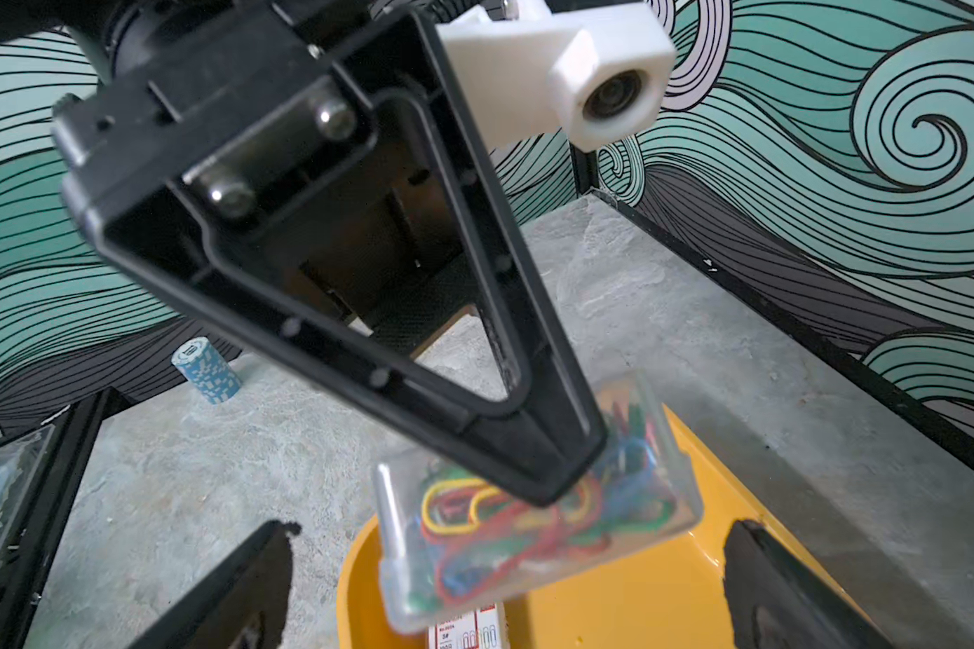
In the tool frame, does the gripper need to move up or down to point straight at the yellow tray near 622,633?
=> down
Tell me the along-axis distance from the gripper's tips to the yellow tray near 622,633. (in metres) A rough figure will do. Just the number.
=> 0.12
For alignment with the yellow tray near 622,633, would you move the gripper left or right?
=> right
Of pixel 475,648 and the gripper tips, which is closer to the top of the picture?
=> the gripper tips
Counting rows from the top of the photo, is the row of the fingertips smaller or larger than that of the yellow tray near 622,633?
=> smaller
